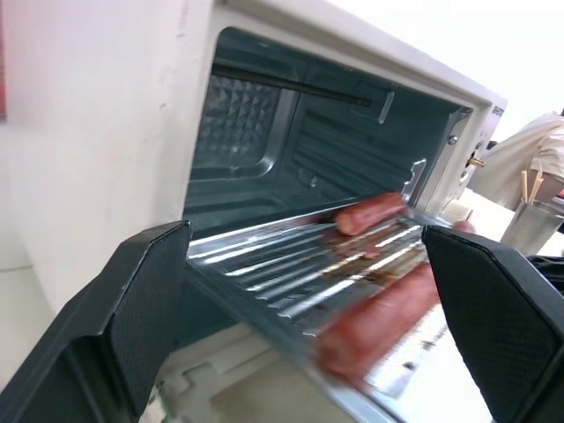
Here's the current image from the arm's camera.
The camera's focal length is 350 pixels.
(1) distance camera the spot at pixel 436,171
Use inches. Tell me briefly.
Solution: The spot at pixel 436,171 appears at a camera distance of 13 in.
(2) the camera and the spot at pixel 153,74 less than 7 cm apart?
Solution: no
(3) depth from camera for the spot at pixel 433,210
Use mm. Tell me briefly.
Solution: The estimated depth of the spot at pixel 433,210 from the camera is 351 mm.
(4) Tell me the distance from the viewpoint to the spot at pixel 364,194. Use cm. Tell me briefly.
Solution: Seen from the camera, the spot at pixel 364,194 lies at a depth of 41 cm.
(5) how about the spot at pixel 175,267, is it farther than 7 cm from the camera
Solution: yes
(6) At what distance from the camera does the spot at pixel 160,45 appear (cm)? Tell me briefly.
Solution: In camera coordinates, the spot at pixel 160,45 has a depth of 11 cm.
